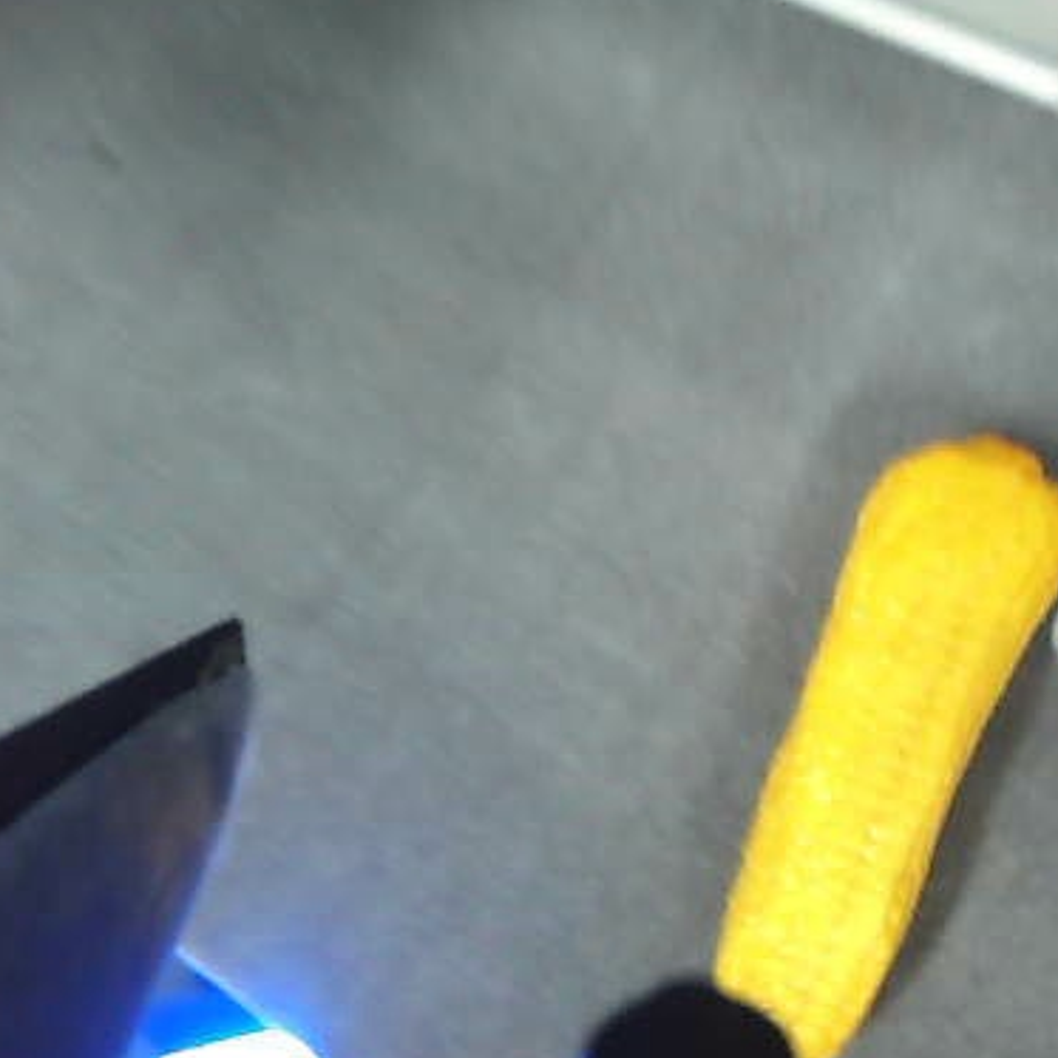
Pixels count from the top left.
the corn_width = 3.7 cm
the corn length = 13.0 cm
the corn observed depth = 26.5 cm
